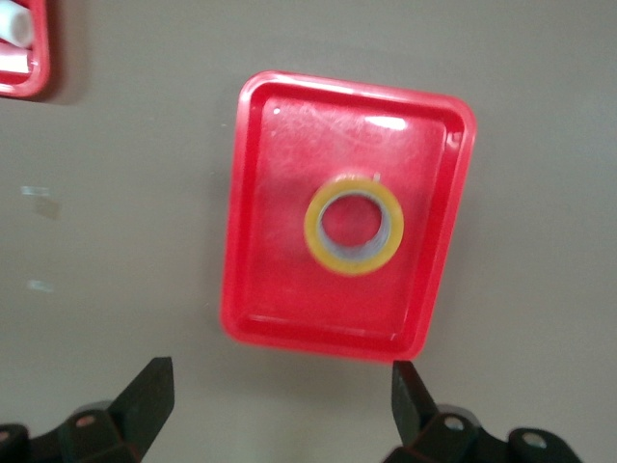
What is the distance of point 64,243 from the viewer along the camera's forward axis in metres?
0.490

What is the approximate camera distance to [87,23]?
422 mm

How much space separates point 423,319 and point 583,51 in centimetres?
35.5

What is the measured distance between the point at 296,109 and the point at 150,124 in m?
0.177

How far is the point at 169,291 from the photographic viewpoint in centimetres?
50.1

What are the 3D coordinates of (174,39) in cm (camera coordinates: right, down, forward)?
(-15.5, -22.1, 42.2)

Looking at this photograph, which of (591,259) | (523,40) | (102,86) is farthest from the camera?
(591,259)

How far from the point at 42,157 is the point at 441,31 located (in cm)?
49.9

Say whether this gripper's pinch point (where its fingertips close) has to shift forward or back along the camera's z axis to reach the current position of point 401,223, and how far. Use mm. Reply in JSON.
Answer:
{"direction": "forward", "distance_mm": 251}

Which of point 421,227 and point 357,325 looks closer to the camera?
point 421,227

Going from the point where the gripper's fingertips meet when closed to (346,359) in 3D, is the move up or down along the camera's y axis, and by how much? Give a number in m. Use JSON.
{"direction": "down", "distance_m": 0.115}

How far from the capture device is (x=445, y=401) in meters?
0.526

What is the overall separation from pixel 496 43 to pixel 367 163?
19.1 centimetres

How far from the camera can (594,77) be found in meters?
0.415

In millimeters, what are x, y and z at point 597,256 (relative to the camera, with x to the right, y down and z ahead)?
(361, 29, 465)

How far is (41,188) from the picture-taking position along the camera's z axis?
0.472m

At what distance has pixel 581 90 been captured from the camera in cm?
41.9

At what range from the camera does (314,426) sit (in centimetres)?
54.4

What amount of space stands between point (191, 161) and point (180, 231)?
90 millimetres

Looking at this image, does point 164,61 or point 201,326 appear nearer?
point 164,61

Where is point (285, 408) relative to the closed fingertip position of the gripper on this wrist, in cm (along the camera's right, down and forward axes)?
(-2.6, 19.5, 37.5)

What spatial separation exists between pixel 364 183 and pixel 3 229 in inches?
18.67

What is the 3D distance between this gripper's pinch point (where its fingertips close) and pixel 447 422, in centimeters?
7.7

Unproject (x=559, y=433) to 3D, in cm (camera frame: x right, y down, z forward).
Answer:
(35.7, 28.8, 53.0)

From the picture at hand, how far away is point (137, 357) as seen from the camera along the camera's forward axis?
1.730 ft

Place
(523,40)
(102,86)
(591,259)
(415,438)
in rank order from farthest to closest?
(591,259), (102,86), (523,40), (415,438)
